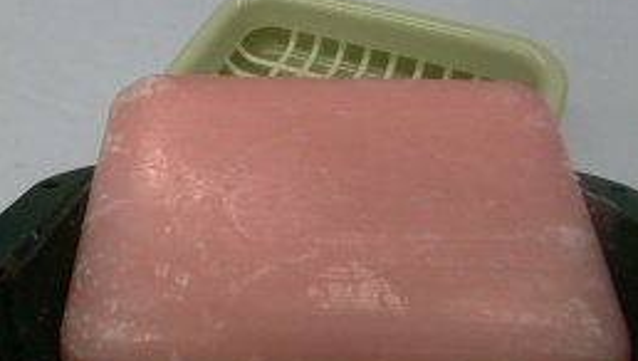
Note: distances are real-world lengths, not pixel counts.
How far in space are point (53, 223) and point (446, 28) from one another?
5.75 inches

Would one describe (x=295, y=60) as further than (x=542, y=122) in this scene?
Yes

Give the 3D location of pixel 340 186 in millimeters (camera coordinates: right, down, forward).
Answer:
(3, 1, 76)

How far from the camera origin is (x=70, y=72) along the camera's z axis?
22.8 centimetres

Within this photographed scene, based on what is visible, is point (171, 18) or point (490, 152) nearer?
point (490, 152)

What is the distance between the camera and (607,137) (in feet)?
0.631

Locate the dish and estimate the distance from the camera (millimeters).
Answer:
(485, 55), 179 millimeters

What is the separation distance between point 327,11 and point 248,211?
13.7 centimetres

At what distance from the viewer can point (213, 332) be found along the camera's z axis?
0.064 meters

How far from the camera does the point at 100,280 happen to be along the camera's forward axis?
2.62 inches

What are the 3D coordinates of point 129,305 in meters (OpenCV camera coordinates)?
(-0.023, 0.015, 0.065)

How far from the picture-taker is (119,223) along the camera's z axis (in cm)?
7.1

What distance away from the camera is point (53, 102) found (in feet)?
0.716

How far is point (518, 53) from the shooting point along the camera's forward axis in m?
0.174

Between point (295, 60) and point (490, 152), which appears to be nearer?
point (490, 152)

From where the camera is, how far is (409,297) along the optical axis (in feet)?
0.223

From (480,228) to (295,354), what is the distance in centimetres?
3.0

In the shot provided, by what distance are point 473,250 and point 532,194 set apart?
0.014 meters
